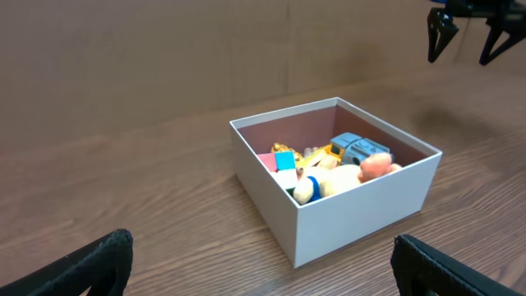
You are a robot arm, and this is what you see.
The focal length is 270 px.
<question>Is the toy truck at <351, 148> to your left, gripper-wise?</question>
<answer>no</answer>
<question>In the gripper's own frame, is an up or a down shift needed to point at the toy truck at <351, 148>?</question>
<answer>down</answer>
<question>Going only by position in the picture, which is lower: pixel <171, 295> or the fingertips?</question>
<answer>pixel <171, 295></answer>
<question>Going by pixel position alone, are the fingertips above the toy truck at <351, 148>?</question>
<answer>no</answer>
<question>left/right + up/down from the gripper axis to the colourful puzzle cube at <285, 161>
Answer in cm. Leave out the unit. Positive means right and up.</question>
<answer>[+2.8, -9.4]</answer>
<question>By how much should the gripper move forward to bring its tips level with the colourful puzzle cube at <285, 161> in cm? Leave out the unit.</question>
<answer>23.1</answer>
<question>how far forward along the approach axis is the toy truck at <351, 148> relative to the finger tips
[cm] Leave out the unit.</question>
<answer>24.8</answer>
